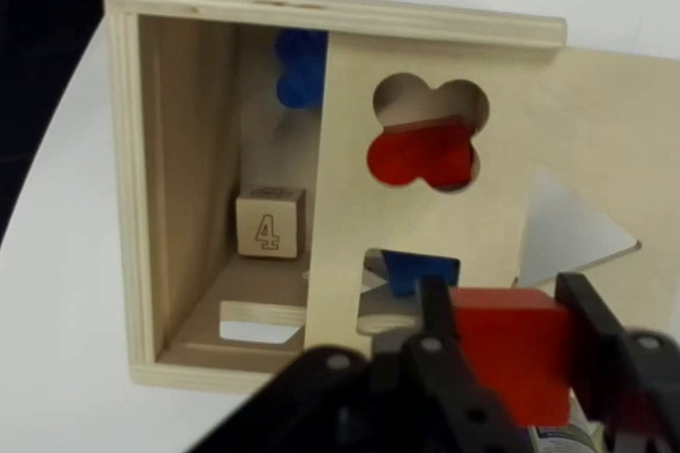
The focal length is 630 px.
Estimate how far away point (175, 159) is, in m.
0.23
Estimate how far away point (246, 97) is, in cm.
33.1
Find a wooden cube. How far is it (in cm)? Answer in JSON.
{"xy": [269, 221], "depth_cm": 32.2}
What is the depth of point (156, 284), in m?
0.22
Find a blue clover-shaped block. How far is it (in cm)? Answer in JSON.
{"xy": [299, 66], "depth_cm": 28.1}
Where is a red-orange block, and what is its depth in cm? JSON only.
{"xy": [514, 356], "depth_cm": 15.3}
